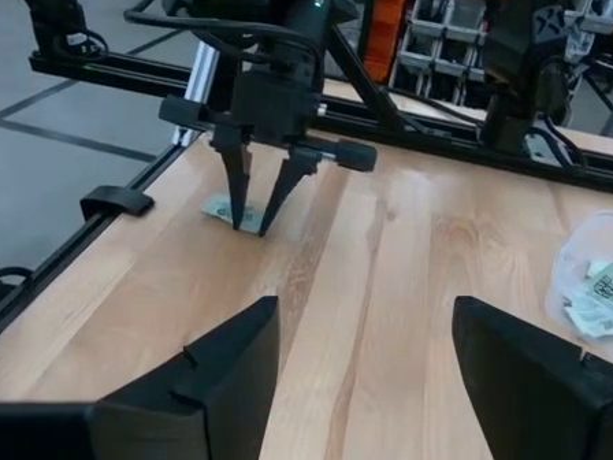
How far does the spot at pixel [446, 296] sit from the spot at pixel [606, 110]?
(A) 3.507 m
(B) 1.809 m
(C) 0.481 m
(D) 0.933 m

A

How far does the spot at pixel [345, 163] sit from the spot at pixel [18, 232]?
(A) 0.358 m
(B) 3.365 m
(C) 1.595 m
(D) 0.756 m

C

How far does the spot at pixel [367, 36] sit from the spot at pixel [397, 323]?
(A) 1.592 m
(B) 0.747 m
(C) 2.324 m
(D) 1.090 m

C

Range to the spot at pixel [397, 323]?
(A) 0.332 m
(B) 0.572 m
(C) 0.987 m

A

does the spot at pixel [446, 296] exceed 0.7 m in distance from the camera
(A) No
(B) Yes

A

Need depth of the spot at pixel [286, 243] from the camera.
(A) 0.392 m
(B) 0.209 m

A

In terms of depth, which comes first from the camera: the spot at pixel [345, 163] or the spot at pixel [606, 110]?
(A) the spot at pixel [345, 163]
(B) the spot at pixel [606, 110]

A

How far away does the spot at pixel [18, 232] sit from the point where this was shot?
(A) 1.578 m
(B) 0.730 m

A

